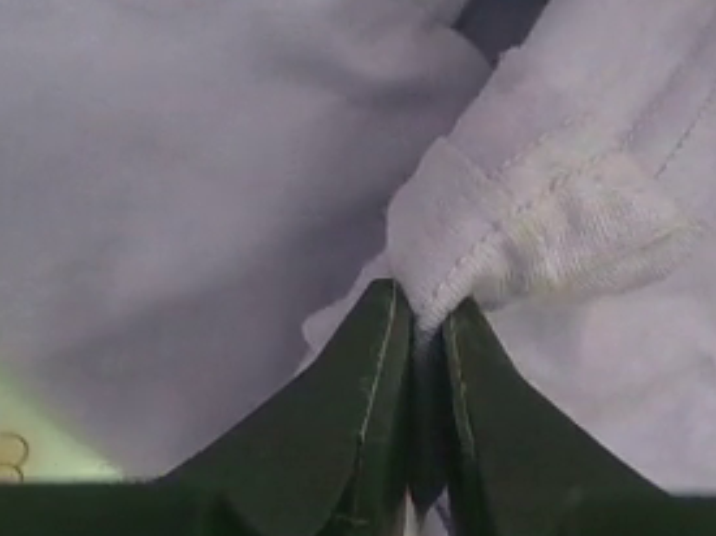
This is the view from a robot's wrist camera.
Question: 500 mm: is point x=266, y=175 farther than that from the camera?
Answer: no

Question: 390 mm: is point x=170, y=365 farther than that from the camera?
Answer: no

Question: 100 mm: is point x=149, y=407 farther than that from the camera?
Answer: yes

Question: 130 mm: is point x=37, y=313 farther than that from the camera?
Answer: yes

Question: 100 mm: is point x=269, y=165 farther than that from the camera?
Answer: yes

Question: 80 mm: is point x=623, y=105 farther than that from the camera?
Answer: yes

